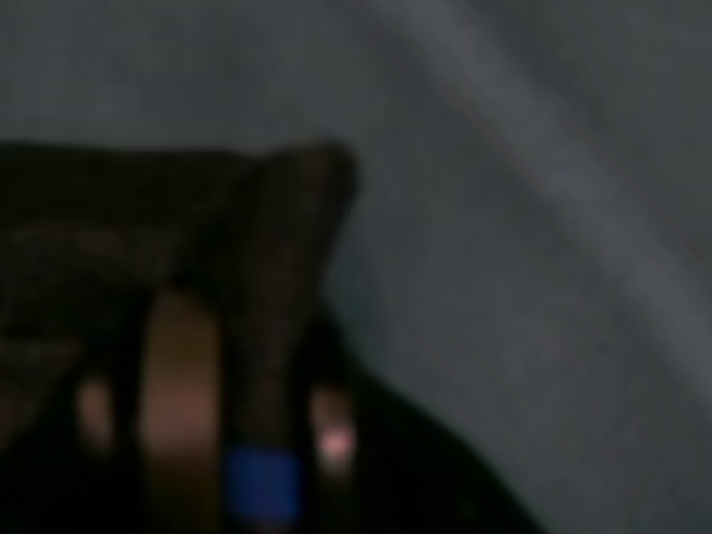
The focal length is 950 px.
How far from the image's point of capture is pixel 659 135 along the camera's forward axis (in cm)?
13.3

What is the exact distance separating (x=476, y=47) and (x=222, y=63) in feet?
0.14

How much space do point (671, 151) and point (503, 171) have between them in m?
0.02

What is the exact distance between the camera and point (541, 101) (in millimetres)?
141

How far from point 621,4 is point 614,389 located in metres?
0.05

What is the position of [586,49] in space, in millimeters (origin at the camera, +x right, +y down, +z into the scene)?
(30, -29, 138)

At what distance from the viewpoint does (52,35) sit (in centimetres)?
17.8

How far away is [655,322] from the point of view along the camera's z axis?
0.13 meters

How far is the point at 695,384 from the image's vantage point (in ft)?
0.43

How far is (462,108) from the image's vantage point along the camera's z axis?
0.478 feet

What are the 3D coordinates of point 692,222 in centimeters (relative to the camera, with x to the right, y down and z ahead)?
(4.3, -0.5, 13.1)

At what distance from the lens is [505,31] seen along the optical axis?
0.470ft

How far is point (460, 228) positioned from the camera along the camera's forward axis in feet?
0.48

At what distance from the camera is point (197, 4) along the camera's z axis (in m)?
0.17

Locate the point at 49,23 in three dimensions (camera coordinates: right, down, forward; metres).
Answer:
(-0.057, -0.045, 0.178)

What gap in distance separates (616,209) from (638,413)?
2.8 centimetres
